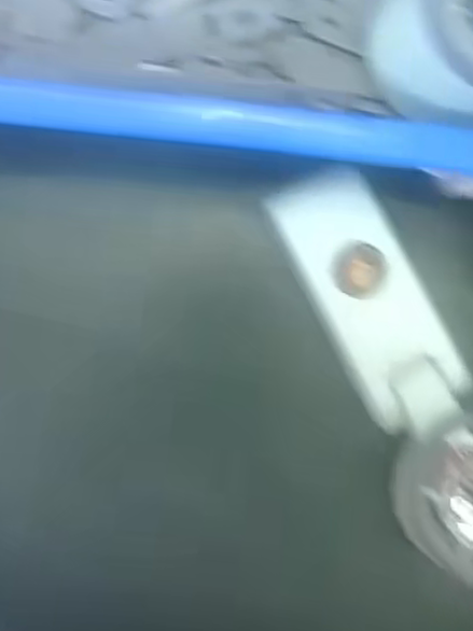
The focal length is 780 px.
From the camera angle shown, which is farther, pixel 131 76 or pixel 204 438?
pixel 204 438

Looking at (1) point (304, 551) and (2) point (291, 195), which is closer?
(2) point (291, 195)

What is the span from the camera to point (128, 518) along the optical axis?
1.267 feet

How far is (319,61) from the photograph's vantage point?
0.267m

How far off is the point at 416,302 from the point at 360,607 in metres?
0.169

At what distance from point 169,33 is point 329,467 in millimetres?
232

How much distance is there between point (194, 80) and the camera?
0.264m

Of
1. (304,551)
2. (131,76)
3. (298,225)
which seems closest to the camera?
(131,76)

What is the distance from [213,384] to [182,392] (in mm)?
16

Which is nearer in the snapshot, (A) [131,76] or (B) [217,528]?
(A) [131,76]

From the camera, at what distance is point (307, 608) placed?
1.291 feet

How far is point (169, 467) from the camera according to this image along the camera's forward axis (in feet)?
1.296

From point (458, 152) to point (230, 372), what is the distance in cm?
18.3

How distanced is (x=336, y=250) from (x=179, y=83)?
8.8 cm

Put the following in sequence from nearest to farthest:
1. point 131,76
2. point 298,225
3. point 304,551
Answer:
point 131,76, point 298,225, point 304,551

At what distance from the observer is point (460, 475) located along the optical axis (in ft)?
0.933

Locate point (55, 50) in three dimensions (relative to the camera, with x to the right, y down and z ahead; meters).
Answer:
(-0.062, -0.091, 0.260)

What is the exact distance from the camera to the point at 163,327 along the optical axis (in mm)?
398

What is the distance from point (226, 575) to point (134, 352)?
0.117 meters

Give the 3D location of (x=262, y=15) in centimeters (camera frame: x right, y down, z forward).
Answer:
(0.9, -10.5, 26.2)

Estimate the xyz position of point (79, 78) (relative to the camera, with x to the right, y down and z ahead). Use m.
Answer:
(-0.054, -0.082, 0.262)

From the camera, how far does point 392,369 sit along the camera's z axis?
302 mm

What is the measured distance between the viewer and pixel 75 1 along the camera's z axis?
0.851 feet
